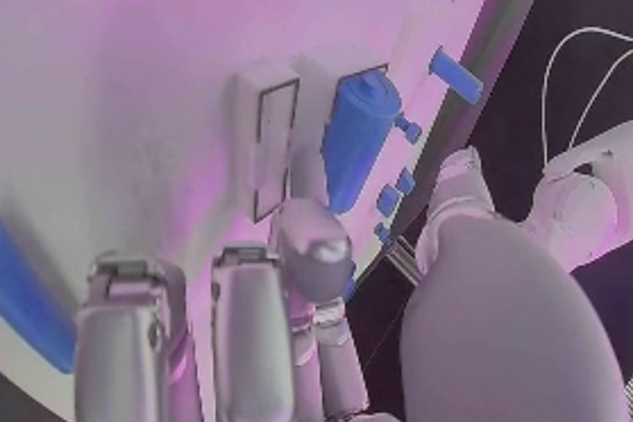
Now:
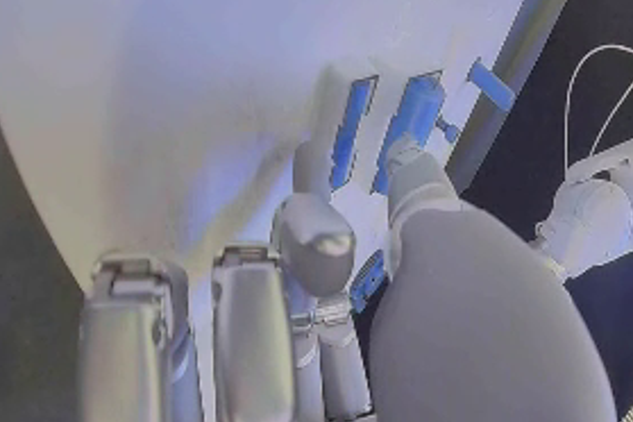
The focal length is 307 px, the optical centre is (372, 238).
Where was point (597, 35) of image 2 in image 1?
[574, 18]
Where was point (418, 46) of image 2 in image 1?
[362, 39]
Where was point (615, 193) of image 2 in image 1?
[598, 189]
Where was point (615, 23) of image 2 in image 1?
[593, 5]
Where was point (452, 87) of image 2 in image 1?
[409, 82]
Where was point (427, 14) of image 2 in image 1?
[370, 1]
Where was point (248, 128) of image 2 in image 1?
[136, 169]
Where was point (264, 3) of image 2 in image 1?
[125, 16]
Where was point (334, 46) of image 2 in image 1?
[239, 52]
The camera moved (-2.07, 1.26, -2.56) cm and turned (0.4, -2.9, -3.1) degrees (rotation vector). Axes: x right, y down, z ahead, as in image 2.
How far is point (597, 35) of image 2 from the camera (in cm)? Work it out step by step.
Same point in image 1: (574, 18)
Lens distortion: too large to triangulate
Depth ≈ 52.6 cm
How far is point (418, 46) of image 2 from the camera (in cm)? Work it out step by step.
Same point in image 1: (362, 39)
Lens distortion: too large to triangulate
Depth ≈ 16.7 cm
